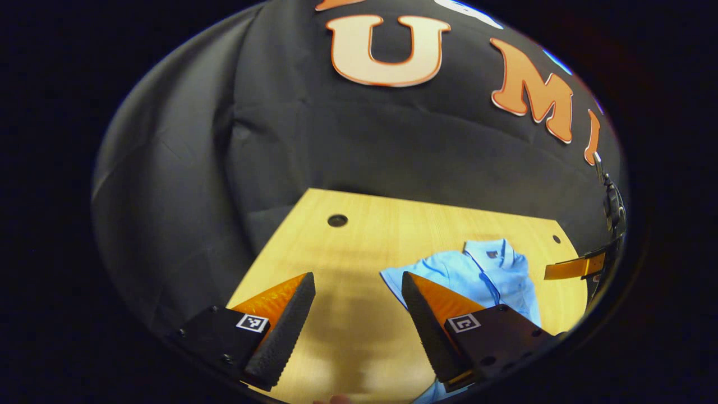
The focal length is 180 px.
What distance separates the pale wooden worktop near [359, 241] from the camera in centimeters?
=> 42.7 centimetres
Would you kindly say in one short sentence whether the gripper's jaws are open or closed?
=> The gripper's jaws are open.
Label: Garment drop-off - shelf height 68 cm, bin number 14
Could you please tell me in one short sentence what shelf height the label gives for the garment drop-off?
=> The label gives a shelf height of 68 cm.
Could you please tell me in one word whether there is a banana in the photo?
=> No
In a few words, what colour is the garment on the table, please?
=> Light blue
